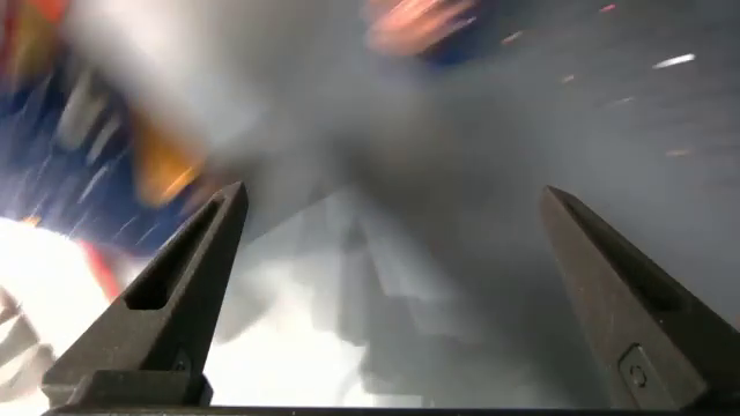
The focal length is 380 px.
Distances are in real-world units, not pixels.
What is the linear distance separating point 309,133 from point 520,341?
0.183m

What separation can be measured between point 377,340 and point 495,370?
0.066 metres

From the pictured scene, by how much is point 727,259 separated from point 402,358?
0.576 ft

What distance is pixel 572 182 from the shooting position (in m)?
0.227

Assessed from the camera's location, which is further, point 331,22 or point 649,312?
point 331,22

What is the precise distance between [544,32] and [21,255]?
14.76 inches

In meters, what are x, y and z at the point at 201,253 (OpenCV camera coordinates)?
(-0.038, 0.011, 0.087)

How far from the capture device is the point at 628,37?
19.9 centimetres

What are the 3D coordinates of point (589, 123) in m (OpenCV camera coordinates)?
(0.133, -0.051, 0.225)

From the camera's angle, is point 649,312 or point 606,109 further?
point 606,109

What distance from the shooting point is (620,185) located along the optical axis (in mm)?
218

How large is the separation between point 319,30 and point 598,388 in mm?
278

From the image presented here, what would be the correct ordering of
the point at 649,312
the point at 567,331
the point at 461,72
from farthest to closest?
the point at 461,72 → the point at 567,331 → the point at 649,312

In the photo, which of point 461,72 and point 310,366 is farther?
point 461,72

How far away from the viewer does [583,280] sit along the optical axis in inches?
3.78

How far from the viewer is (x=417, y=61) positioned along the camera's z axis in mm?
249

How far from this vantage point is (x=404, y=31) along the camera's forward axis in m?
0.226

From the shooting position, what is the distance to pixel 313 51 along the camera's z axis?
268 mm

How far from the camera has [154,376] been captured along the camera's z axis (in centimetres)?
6.0

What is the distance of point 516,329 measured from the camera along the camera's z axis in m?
0.210

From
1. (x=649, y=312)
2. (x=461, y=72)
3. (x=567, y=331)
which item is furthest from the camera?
(x=461, y=72)

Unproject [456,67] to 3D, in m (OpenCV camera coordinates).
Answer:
(0.058, -0.092, 0.248)
